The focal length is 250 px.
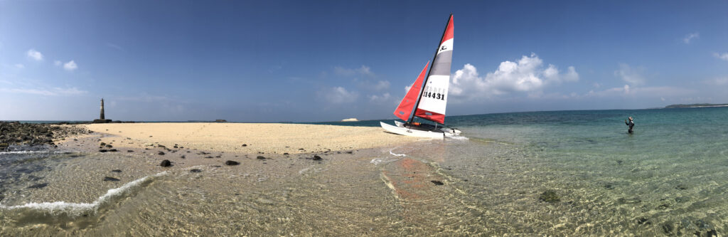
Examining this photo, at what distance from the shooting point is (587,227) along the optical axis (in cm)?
407

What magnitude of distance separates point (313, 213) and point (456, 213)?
2.57m

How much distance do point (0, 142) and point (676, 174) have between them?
77.0 feet

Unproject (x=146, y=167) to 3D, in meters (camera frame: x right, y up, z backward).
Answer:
(-6.15, -1.38, -7.07)

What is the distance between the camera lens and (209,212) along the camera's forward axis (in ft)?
13.9

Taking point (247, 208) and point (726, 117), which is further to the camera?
point (726, 117)

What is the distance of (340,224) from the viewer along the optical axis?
402 centimetres

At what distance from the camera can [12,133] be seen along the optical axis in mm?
13570

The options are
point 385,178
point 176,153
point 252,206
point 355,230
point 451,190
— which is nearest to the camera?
point 355,230

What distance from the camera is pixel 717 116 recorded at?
43.1m

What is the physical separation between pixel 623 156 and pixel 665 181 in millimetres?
4981

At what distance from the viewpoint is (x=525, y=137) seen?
20.7 metres

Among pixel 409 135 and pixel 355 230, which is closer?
pixel 355 230

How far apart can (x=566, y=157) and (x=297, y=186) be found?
10793mm

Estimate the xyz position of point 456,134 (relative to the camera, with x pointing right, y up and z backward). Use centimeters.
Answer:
(880, -155, -2377)

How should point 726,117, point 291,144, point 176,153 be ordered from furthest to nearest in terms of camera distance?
point 726,117 > point 291,144 > point 176,153

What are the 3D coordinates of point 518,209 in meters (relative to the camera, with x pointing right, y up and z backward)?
(2.93, -1.72, -4.74)

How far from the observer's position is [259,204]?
15.3ft

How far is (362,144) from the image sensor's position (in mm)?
16938

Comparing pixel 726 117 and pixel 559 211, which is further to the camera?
pixel 726 117

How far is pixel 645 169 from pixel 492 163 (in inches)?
173

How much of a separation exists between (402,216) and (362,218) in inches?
27.6

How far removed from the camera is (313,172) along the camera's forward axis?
25.3 ft
